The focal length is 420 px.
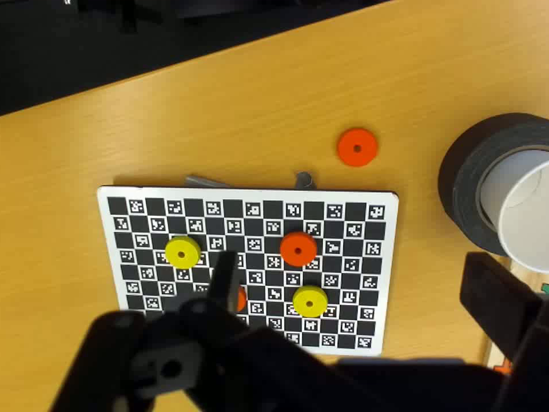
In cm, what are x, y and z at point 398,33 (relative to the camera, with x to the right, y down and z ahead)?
(10.8, -15.0, 36.6)

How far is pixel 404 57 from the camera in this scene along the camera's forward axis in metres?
0.372

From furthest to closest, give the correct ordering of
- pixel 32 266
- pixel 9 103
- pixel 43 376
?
pixel 9 103 → pixel 43 376 → pixel 32 266

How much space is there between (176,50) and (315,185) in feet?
3.268

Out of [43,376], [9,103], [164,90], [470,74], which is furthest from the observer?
[9,103]

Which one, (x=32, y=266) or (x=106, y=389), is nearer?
(x=106, y=389)

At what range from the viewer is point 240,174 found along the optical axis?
0.424 meters

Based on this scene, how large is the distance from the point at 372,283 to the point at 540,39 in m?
0.265

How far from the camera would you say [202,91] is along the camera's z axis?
40.0 centimetres

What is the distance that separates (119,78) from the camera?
130.2cm

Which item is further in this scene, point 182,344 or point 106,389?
point 182,344

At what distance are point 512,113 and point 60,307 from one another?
1.732 ft

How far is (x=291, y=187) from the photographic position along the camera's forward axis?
423 millimetres

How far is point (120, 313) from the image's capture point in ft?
0.351

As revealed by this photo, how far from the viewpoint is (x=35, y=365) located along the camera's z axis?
1.770ft

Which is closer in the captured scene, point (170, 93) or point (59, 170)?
point (170, 93)

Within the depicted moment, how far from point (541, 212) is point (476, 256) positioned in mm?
272

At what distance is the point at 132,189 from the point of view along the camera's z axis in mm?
420

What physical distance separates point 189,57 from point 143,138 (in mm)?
919

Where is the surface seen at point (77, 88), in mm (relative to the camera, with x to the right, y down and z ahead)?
(-622, -370, 1325)

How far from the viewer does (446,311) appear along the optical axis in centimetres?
45.1

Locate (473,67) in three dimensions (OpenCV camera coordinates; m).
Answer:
(0.174, -0.121, 0.369)

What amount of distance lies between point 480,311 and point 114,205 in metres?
0.369
